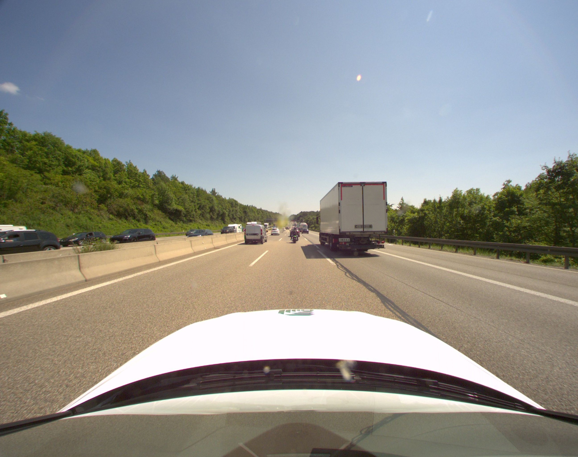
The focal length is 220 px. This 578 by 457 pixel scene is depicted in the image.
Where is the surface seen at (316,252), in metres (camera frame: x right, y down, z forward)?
(1.49, 1.54, 13.66)

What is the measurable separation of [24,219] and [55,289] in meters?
34.3

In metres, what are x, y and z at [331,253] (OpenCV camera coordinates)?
(2.28, 1.54, 12.87)

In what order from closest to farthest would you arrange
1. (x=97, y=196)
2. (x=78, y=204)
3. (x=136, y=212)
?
1. (x=78, y=204)
2. (x=97, y=196)
3. (x=136, y=212)

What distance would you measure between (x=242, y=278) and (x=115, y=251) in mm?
5081

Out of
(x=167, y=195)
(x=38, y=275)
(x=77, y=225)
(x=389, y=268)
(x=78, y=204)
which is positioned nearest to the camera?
(x=38, y=275)

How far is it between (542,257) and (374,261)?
10.1 m

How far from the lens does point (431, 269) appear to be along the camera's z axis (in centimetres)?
766

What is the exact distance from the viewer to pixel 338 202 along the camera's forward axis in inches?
453

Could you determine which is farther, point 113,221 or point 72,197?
point 113,221

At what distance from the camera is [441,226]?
946 inches

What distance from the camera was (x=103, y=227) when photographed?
37.2 meters

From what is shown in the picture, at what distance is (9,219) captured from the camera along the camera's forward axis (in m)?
24.9

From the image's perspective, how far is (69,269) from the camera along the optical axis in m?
6.11

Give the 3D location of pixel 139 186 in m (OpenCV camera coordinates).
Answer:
(-41.09, -10.82, 57.83)

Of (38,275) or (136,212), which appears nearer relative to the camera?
(38,275)

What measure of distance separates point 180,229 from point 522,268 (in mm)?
64658

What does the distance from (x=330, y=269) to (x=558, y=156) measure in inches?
702

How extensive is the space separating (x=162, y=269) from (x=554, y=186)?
22126 mm

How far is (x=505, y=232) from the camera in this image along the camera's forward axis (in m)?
18.8

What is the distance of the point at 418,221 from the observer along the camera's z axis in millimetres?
24874

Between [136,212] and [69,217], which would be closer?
[69,217]

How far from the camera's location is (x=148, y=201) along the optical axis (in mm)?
55137
